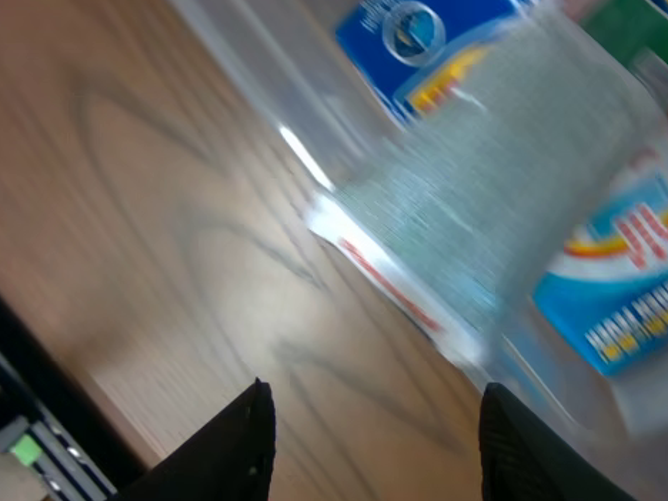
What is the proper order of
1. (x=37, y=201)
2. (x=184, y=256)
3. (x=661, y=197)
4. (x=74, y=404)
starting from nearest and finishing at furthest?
1. (x=661, y=197)
2. (x=184, y=256)
3. (x=37, y=201)
4. (x=74, y=404)

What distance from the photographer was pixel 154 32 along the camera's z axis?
9.50 inches

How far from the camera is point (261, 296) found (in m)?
0.260

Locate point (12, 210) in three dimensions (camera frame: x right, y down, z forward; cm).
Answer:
(-20.1, -2.5, 30.9)

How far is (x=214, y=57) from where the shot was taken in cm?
23.3

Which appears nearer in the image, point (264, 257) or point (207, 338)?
point (264, 257)

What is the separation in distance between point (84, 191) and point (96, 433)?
16.5 cm

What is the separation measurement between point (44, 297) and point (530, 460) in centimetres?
33.5

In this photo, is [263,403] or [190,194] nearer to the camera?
[263,403]

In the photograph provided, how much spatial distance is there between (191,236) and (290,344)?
8.1 centimetres

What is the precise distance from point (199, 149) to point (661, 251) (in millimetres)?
217

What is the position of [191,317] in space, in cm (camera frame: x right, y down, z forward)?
(-8.2, 3.9, 28.1)

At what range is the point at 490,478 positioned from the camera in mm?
85

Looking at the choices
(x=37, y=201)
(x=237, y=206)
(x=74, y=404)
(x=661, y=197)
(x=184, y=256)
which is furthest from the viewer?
(x=74, y=404)

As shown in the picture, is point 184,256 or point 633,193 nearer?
point 633,193

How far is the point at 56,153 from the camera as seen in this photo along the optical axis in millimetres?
284

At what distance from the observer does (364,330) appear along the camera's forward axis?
0.797 feet

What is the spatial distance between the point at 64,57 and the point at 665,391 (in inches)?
12.82

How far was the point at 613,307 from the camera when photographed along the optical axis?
0.549ft

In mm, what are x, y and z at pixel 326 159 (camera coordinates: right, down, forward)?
(-3, -44, 226)

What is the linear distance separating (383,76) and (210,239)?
0.135m

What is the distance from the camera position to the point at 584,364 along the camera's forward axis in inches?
7.28

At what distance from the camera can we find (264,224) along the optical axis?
248 mm
